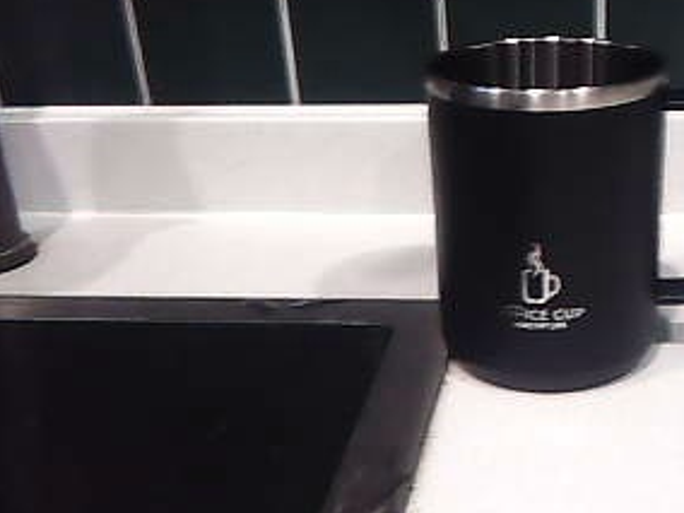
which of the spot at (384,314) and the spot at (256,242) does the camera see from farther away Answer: The spot at (256,242)
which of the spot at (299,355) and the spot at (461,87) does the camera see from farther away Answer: The spot at (299,355)
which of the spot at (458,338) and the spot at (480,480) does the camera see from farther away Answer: The spot at (458,338)
